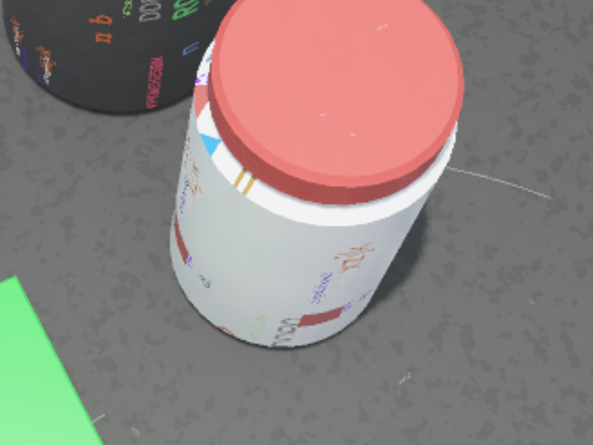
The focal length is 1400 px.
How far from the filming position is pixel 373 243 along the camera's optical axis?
0.385 m

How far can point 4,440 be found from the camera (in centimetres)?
39.9

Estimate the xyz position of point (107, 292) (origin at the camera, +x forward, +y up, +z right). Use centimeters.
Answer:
(45.9, -2.3, -6.2)

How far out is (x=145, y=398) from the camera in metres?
0.447

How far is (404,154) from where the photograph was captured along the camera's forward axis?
35.4 centimetres

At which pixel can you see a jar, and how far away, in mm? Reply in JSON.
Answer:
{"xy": [310, 151], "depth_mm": 350}

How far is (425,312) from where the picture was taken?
0.473 metres

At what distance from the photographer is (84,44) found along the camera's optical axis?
1.447 feet

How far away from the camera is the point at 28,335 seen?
412mm

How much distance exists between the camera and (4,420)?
1.315 feet
